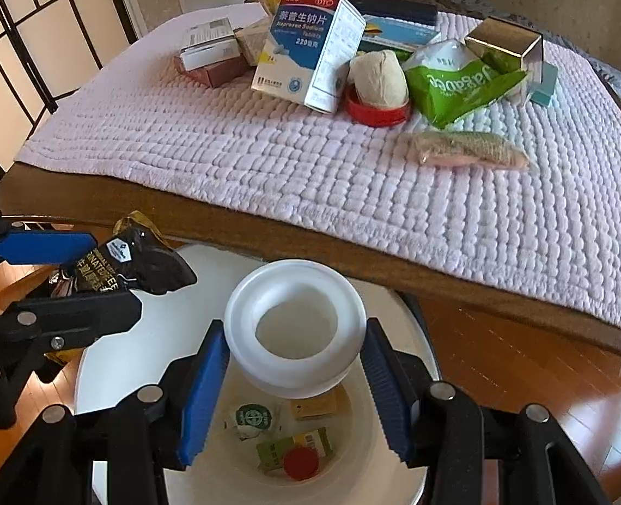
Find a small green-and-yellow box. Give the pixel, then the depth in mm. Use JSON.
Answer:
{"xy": [285, 448], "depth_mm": 379}

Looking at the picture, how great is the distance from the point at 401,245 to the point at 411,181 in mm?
45

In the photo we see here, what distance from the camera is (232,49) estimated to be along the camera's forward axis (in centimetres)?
24.2

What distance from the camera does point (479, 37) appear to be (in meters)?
0.196

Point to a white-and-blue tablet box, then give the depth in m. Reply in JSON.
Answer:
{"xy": [307, 50], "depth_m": 0.178}

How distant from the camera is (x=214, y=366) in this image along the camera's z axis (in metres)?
0.094

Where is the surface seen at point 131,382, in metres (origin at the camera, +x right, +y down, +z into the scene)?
(-0.161, 0.119, 0.258)

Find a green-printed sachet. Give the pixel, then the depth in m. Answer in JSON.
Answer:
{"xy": [253, 419], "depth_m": 0.398}

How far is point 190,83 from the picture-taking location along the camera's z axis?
27.2 cm

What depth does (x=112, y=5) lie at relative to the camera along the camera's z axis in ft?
3.064

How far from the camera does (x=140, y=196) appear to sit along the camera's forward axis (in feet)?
0.663

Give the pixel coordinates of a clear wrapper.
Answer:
[464, 149]

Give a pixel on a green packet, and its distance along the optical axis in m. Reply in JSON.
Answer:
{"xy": [454, 86], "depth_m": 0.203}

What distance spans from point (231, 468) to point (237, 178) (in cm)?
35.4

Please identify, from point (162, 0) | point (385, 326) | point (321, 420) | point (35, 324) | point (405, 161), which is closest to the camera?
point (35, 324)

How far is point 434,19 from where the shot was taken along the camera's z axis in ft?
1.042

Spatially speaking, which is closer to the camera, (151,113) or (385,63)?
(385,63)

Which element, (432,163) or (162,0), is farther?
(162,0)

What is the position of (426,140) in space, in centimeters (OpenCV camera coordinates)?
(6.8, -6.5, 18.0)

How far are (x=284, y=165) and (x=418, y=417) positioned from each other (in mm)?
162

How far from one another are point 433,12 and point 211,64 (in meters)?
0.292

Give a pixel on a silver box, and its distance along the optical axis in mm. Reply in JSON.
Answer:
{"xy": [503, 40], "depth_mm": 185}

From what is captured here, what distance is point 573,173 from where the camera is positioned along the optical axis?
7.18 inches
